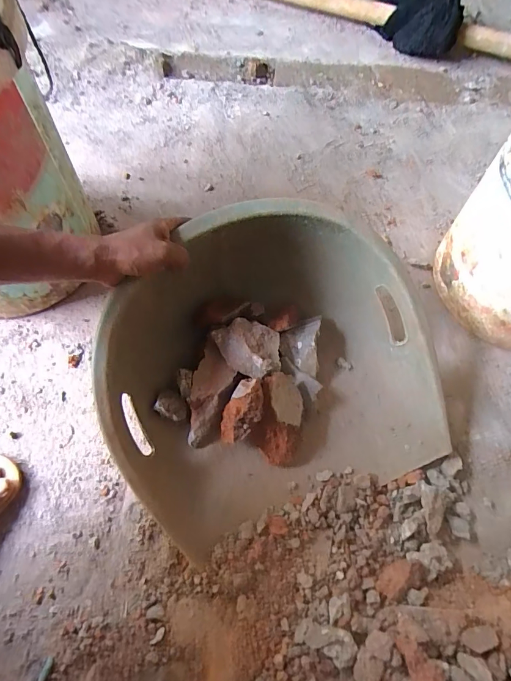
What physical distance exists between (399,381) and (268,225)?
284mm

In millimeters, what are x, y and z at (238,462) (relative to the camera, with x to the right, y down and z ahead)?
(-23, 164, 544)

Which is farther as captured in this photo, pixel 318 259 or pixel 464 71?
pixel 464 71

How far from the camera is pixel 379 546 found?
50.2 cm

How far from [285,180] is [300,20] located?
0.618m

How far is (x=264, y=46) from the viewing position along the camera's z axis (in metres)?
1.028

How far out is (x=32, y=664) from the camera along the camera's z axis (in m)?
0.447

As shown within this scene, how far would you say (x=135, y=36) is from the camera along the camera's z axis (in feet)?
3.230

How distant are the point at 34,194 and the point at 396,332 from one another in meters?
0.554

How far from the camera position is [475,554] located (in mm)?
512

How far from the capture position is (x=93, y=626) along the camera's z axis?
462 mm

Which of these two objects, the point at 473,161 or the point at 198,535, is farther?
the point at 473,161

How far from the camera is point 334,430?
564 millimetres

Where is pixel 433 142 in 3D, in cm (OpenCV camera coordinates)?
(36.4, -40.5, 83.1)

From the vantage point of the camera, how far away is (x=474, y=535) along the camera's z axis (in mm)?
519

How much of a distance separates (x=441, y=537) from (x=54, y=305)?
0.641m

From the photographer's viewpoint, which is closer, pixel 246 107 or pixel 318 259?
pixel 318 259

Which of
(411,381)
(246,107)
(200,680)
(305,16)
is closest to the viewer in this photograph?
(200,680)

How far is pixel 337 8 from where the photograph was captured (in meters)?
1.017

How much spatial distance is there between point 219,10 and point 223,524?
3.902 feet

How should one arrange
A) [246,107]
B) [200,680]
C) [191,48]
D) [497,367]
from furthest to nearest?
[191,48]
[246,107]
[497,367]
[200,680]

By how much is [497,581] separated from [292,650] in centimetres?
26.4

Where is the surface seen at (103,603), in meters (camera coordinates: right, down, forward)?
(-0.178, 0.309, 0.476)
